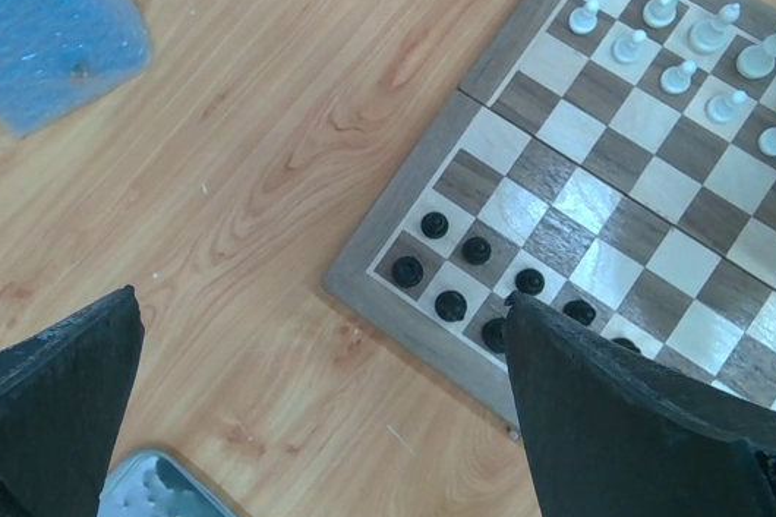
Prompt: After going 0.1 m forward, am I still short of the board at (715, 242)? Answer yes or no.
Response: yes

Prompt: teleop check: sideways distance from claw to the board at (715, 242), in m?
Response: 0.216 m to the right

